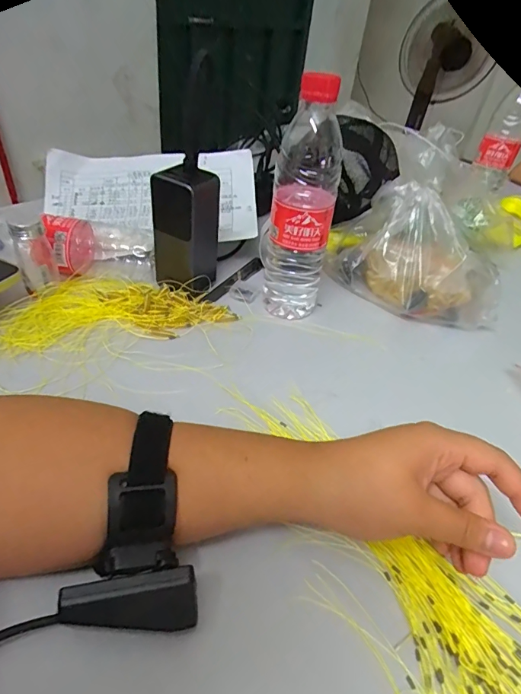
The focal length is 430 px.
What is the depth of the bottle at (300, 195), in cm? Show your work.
Endpoints: (325, 72), (277, 317)
Physical size: about 24.6 cm
Apparent size = sqrt((325 - 277)^2 + (317 - 72)^2) = 250 px
Depth = focal length * physical size / apparent size = 430 * 24.6 / 250 = 42.3 cm
